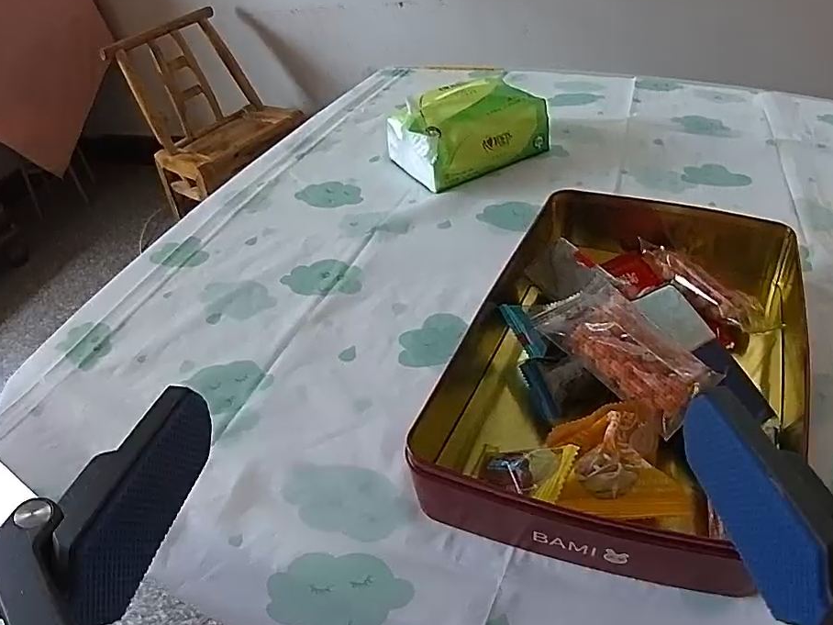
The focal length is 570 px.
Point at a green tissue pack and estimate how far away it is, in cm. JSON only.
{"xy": [457, 133], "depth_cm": 50.3}
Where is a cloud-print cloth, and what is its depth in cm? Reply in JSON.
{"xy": [314, 299], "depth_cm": 40.1}
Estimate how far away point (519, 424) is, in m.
0.29
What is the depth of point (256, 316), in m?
0.39
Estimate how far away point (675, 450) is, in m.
0.25
